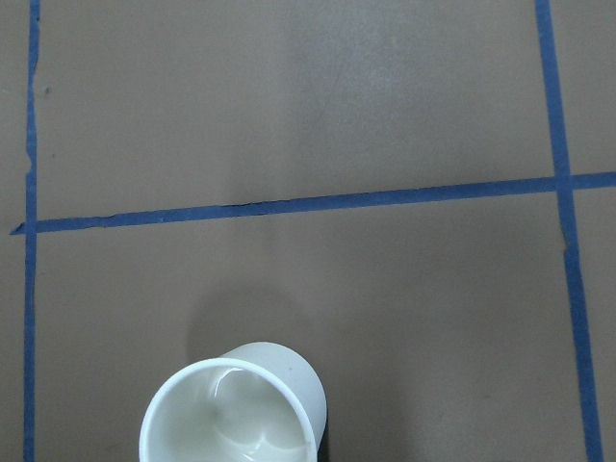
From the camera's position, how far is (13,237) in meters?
0.36

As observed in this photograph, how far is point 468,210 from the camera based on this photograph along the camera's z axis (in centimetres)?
30.7

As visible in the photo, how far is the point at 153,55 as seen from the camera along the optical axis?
353 millimetres

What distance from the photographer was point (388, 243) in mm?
314

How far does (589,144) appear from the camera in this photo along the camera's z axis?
299mm

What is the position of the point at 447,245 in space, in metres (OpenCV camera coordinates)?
(0.095, 0.011, 0.308)

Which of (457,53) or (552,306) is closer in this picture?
(552,306)

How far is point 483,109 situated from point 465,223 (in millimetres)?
82

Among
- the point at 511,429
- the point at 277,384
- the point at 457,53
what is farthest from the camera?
the point at 457,53

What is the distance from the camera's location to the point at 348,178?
0.32 meters

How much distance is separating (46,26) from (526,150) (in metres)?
0.39

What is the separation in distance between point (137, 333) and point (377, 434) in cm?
19.0

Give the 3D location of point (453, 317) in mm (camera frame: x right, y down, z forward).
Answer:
(99, 60, 303)

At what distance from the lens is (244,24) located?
0.34 m

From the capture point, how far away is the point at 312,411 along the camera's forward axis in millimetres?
261

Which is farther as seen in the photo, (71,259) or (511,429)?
(71,259)

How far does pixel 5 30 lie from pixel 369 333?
0.39 metres

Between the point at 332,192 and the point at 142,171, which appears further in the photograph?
the point at 142,171

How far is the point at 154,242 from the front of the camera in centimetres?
34.0

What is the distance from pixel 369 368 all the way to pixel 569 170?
191 millimetres

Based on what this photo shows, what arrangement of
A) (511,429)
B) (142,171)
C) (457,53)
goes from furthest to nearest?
(142,171) → (457,53) → (511,429)

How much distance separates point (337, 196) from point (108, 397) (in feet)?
0.75

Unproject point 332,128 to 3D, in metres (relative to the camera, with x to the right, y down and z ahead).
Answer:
(0.017, -0.074, 0.327)
